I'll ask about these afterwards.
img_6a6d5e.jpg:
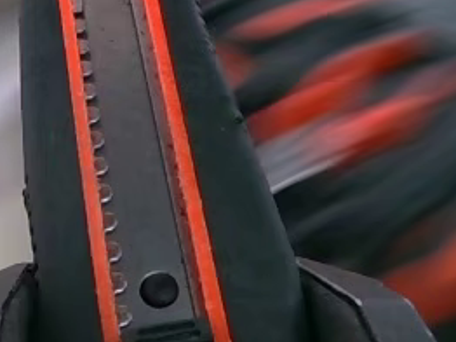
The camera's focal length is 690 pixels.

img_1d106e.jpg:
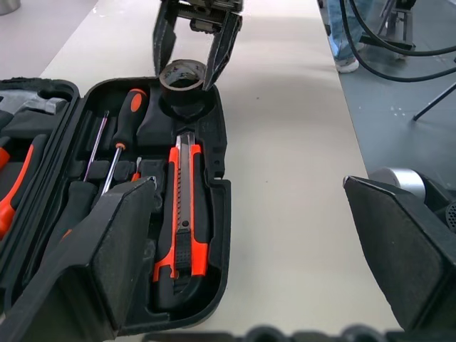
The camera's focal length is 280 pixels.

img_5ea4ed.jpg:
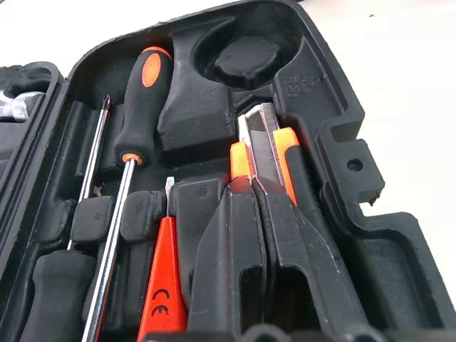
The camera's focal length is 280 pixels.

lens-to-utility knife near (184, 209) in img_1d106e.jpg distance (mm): 220
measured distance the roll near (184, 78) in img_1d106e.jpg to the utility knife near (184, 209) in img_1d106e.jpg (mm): 146
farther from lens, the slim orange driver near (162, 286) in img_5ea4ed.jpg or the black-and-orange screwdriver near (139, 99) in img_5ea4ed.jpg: black-and-orange screwdriver
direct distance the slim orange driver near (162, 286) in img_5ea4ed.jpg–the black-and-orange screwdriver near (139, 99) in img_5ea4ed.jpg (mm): 93
